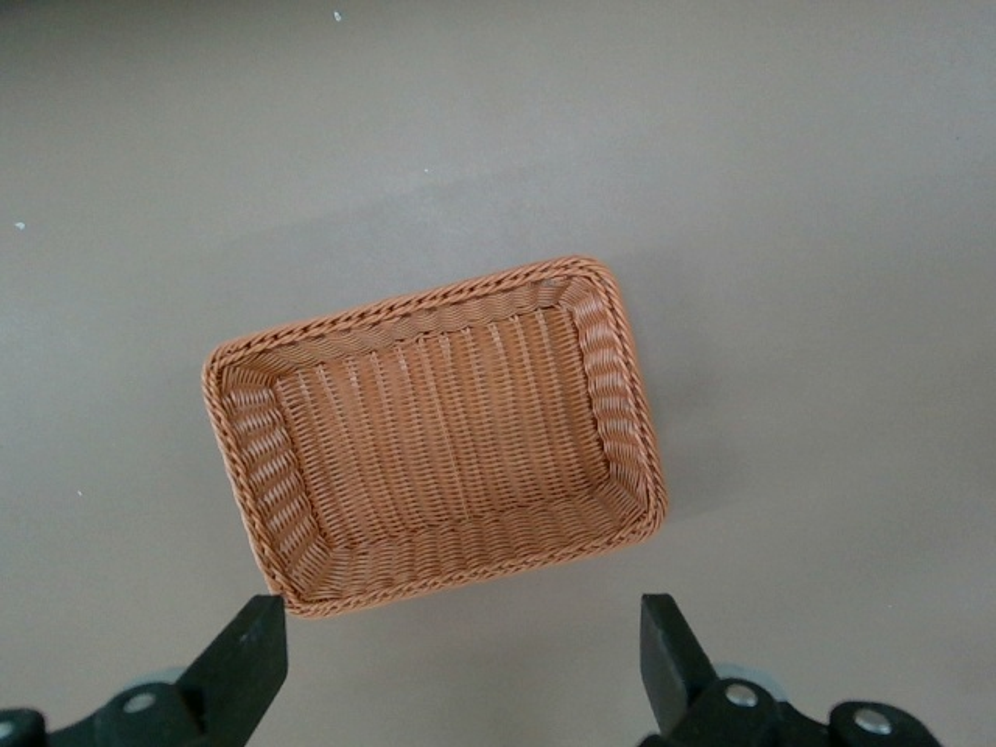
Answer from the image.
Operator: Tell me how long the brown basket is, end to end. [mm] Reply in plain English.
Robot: 342 millimetres end to end.
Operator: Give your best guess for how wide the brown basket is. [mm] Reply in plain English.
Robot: About 241 millimetres.
